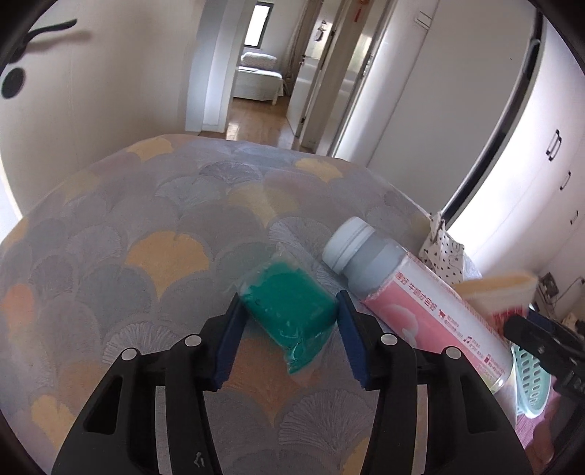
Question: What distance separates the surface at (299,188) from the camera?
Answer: It's about 0.210 m away.

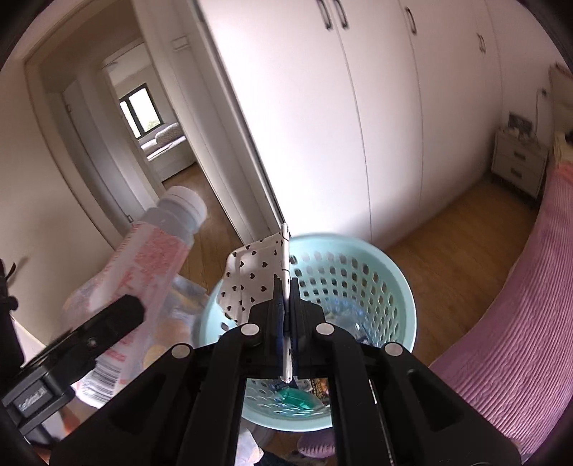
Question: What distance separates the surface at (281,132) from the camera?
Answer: It's about 0.543 m away.

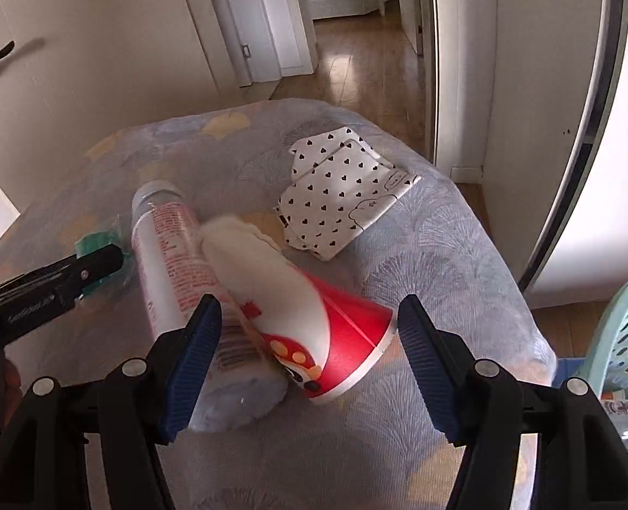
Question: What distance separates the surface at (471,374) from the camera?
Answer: It's about 0.075 m away.

